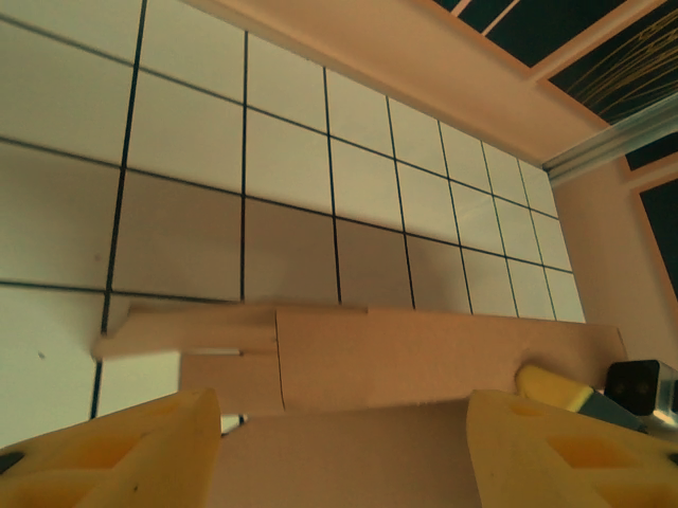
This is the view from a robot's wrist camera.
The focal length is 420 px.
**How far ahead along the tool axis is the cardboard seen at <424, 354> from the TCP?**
106 mm

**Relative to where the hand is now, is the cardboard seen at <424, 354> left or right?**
right

